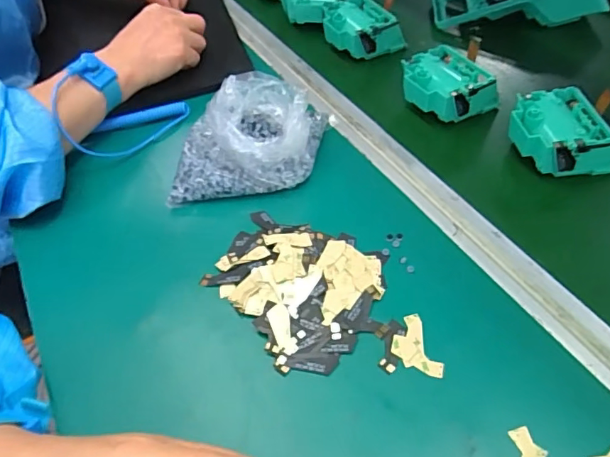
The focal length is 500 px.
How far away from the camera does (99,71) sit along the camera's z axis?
466 mm

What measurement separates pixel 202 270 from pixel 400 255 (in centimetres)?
15.2

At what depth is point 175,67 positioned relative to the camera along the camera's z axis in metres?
0.523

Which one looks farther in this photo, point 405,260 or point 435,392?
point 405,260

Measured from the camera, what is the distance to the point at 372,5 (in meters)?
0.585

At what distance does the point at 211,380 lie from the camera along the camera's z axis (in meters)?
0.322

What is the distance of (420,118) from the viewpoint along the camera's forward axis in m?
0.490

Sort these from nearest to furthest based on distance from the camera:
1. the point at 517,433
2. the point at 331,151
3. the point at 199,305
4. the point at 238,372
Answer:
the point at 517,433, the point at 238,372, the point at 199,305, the point at 331,151

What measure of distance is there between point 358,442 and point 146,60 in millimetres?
411

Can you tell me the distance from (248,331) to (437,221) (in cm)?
17.3

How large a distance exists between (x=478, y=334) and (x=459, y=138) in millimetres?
221

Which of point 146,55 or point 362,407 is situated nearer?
point 362,407

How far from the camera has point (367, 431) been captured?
296 millimetres

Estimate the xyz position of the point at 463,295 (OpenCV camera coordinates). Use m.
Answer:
(0.111, 0.047, 0.349)

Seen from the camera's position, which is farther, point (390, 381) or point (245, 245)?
point (245, 245)

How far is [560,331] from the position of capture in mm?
328

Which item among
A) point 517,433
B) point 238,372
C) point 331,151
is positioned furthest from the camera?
point 331,151

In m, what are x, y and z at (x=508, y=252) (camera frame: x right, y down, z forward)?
(0.153, 0.018, 0.375)

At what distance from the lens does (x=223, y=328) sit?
34.7cm

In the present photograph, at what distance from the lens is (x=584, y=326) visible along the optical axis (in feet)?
1.084

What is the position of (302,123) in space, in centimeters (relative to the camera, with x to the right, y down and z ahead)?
(-0.2, -8.9, 42.1)

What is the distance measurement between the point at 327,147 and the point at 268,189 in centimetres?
8.4

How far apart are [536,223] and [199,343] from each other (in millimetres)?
299
